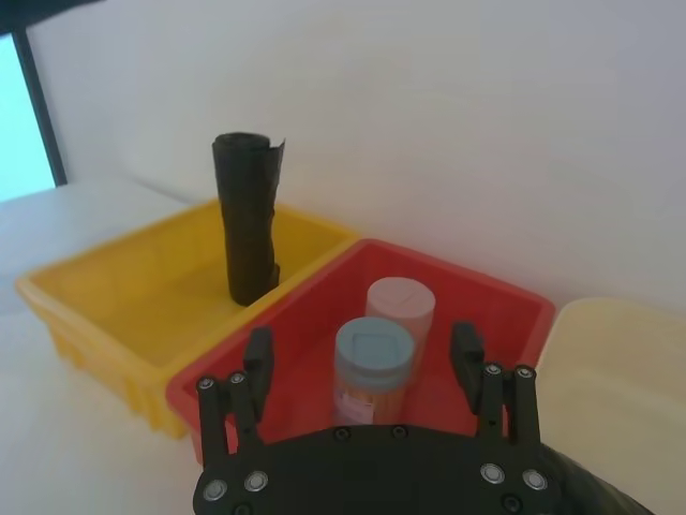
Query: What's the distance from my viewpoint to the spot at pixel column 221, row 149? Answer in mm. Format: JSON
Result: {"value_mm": 321}
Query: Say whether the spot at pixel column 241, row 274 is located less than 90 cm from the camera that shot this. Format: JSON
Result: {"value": true}
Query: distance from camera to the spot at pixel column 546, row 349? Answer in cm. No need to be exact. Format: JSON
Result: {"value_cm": 27}
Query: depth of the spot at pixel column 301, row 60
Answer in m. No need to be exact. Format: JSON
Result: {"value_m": 0.41}
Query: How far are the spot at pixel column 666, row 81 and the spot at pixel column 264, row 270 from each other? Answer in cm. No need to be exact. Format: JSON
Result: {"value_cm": 34}
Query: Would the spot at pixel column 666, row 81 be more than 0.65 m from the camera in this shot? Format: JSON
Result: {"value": false}
